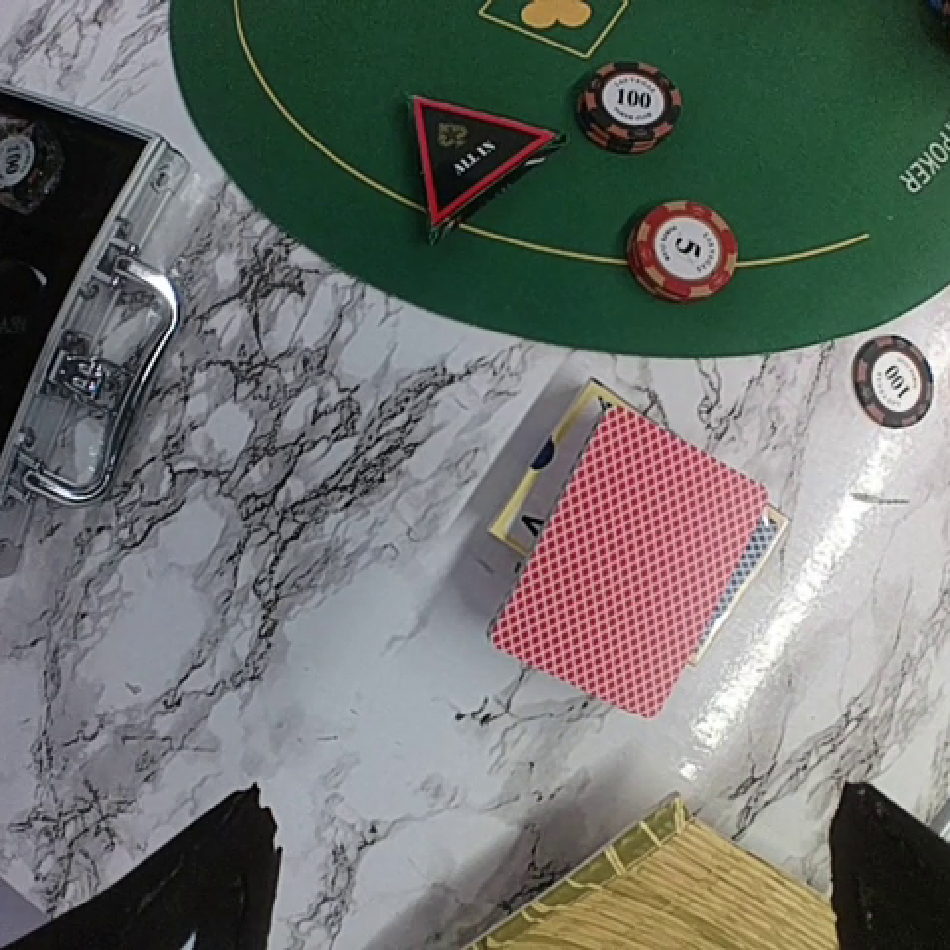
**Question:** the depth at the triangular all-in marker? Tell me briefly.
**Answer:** The triangular all-in marker sits about 23.8 cm away.

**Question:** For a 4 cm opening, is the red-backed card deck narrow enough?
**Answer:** No.

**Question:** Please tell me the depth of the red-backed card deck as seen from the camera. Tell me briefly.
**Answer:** Close to 21.6 cm.

